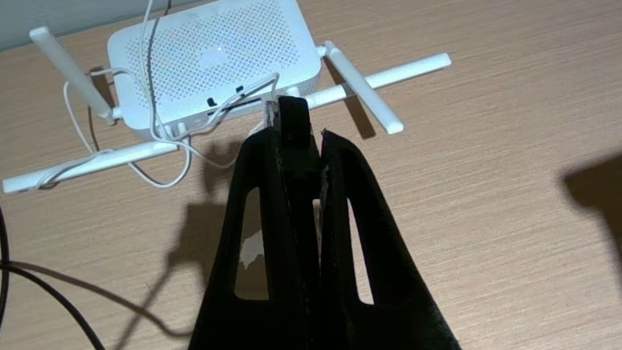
Q1. Let me know the depth of the spot at pixel <515, 247>.
A1. 484mm

Q2. Distance of the spot at pixel <600, 35> from camera < 400mm?
A2. No

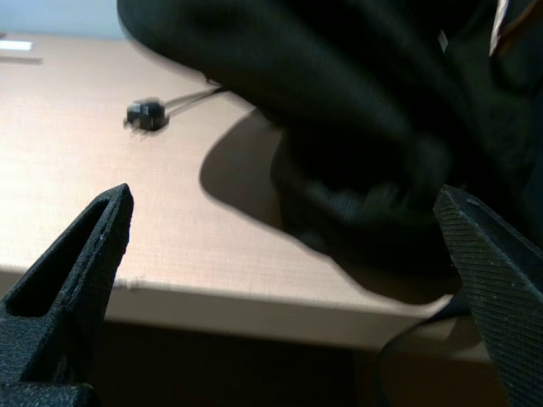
Q3. Let me know the depth of the black bag near <350, 98>.
A3. 184mm

Q4. Distance of the spot at pixel <176, 121> from camera < 310mm?
A4. No

